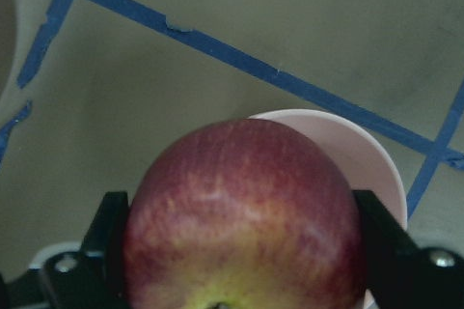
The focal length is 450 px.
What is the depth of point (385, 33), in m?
0.27
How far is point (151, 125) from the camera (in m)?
0.26
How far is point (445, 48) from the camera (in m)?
0.28
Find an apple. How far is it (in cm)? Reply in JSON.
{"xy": [242, 237], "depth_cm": 11.9}
